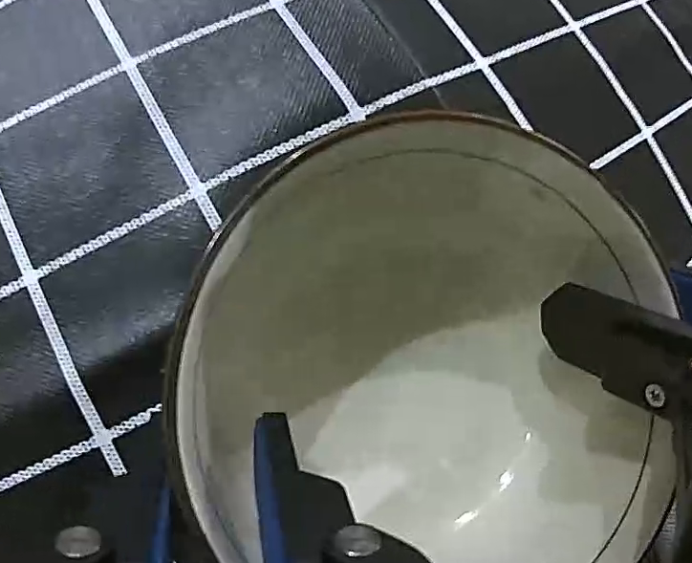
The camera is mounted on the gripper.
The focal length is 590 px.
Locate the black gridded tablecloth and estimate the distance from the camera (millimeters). (15, 111), 147 mm
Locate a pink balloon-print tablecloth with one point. not in the image
